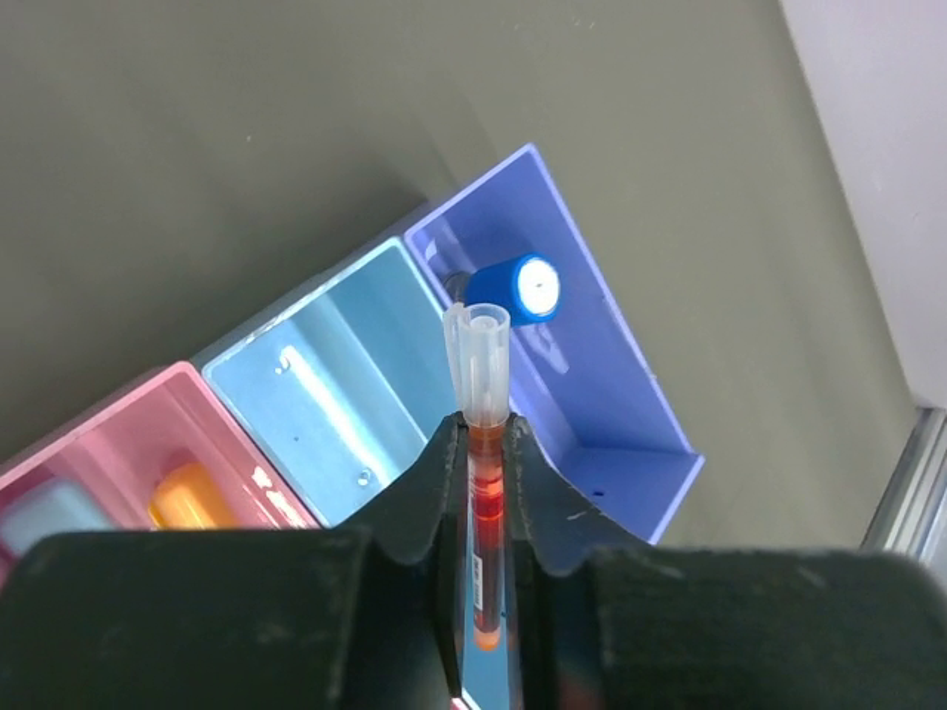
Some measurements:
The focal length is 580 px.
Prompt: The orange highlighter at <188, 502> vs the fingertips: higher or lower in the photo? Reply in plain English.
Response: In the photo, the orange highlighter at <188, 502> appears lower than the fingertips.

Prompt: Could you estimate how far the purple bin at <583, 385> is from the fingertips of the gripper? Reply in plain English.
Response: 6 inches in a straight line.

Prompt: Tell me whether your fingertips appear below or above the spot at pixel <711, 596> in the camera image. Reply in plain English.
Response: In the camera image, the fingertips are above the spot at pixel <711, 596>.

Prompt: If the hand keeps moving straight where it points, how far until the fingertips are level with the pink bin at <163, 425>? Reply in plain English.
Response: Roughly 1 inch ahead of the tips.

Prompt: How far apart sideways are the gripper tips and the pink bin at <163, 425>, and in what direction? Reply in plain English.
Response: Just about 4 inches left.

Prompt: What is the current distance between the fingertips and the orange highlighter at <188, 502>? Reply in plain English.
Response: Distance is 4 inches.

